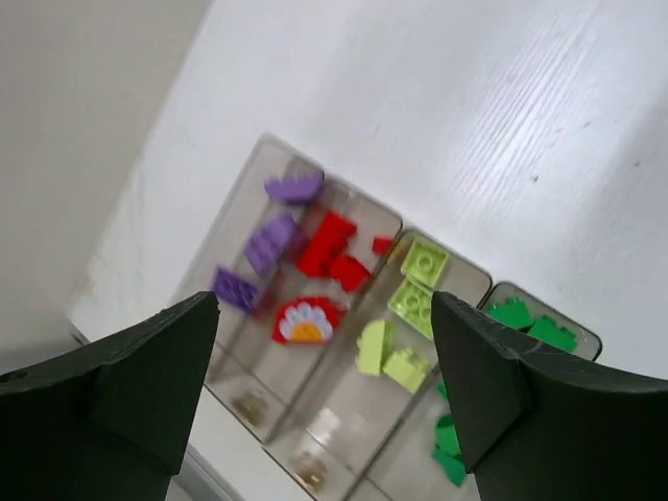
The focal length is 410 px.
> What's the z-distance of the purple flower-print brick located at (300,188) from the camera? I need it in cm.
From the look of it, the purple flower-print brick located at (300,188) is 38.3 centimeters from the camera.
> In the direction the fingers point, how far is the small red lego located at (347,270) ahead of the jaws? I need it in cm.
Measured along the approach axis, the fingertips are short of the small red lego located at (347,270) by 13.5 centimeters.
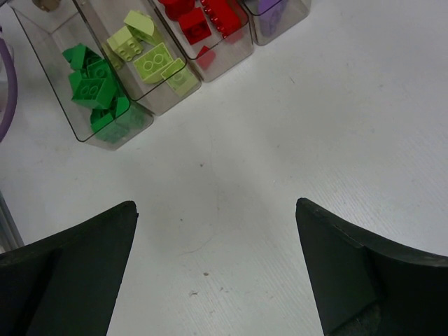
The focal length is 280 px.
> What's the z-distance of the small green lego located at (150,66) from the camera? I need it in cm.
From the look of it, the small green lego located at (150,66) is 35.2 centimeters from the camera.
